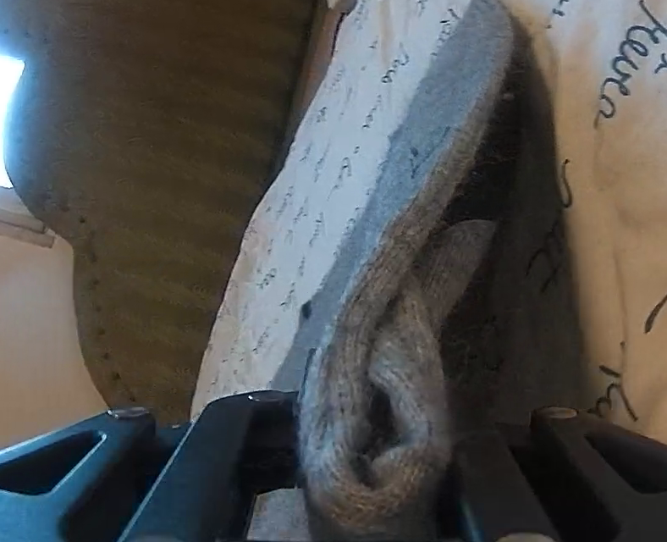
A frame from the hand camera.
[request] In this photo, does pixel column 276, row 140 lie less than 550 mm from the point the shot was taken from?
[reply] No
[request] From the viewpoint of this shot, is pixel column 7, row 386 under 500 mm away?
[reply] No
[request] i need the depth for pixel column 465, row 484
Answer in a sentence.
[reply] The camera depth at pixel column 465, row 484 is 74 mm.
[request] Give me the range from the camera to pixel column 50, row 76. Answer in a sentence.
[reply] Along the camera's viewing axis, pixel column 50, row 76 is 1102 mm out.
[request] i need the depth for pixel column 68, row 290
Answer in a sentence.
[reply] From the viewpoint of this photo, pixel column 68, row 290 is 1148 mm away.
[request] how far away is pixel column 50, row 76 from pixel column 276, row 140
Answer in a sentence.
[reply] Pixel column 276, row 140 and pixel column 50, row 76 are 469 mm apart.
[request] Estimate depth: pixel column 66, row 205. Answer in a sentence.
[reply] The image puts pixel column 66, row 205 at a depth of 1112 mm.
